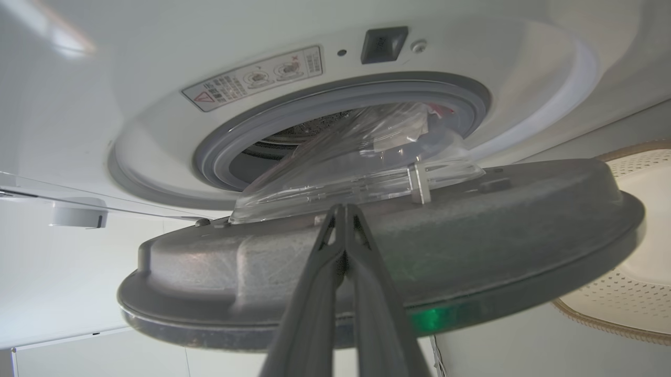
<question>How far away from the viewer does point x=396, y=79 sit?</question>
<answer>Its depth is about 166 mm.</answer>
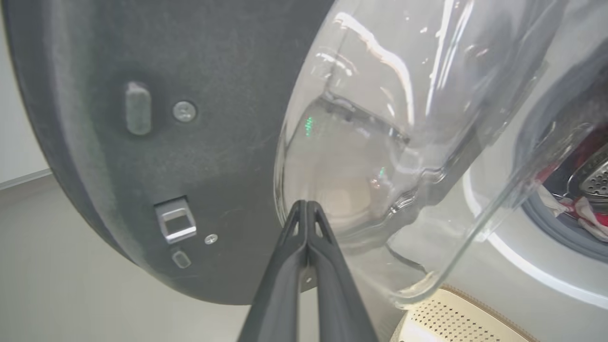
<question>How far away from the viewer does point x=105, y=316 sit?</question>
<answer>Its depth is about 373 mm.</answer>
